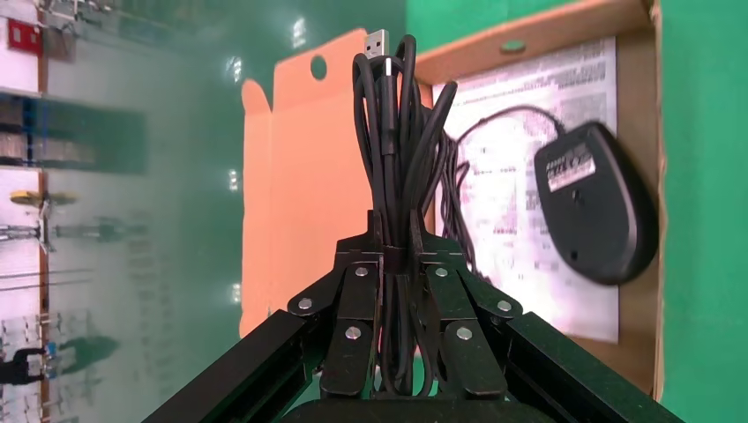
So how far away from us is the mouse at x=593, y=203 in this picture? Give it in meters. Around 0.247 meters
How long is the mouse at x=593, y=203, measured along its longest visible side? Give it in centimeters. Around 10.5 centimeters
